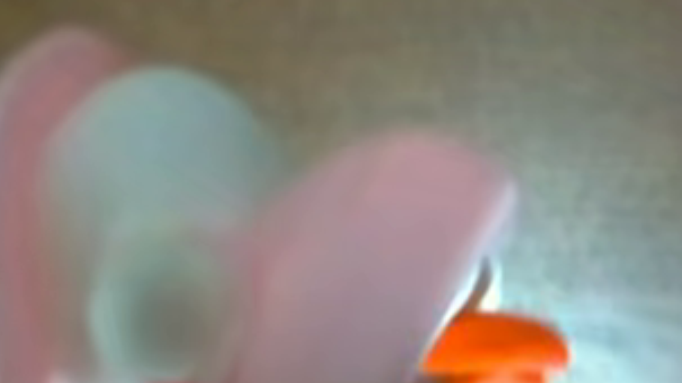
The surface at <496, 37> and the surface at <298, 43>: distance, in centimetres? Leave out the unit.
5.9
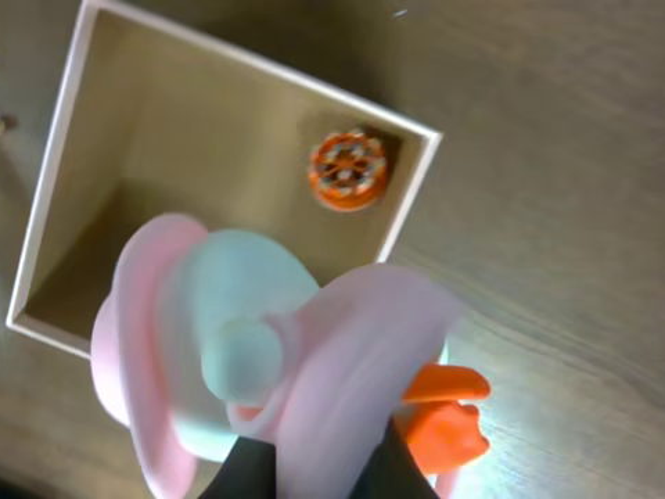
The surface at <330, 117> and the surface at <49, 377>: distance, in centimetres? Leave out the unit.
31.7
